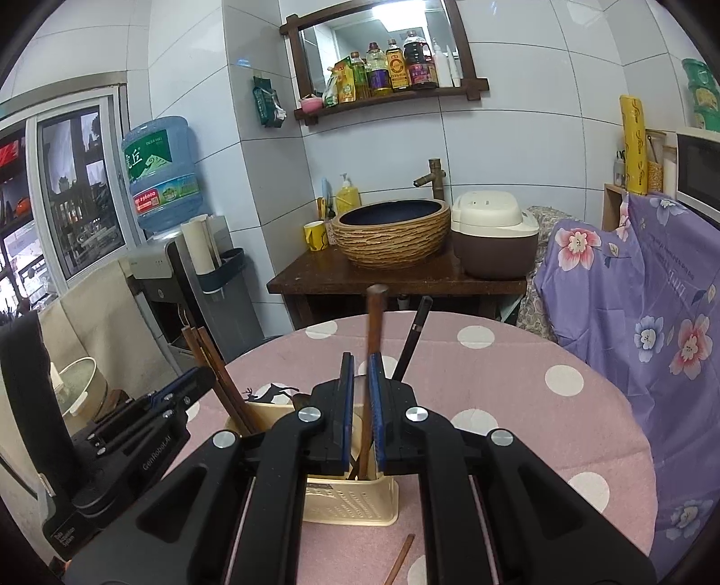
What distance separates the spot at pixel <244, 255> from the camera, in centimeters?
88.2 centimeters.
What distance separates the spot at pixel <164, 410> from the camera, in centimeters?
11.5 centimeters.
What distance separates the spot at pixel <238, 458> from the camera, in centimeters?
6.0 centimeters.
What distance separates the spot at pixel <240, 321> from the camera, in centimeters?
99.0 centimeters.
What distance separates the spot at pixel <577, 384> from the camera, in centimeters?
31.4 centimeters.
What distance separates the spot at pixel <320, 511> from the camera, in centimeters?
21.1 centimeters.
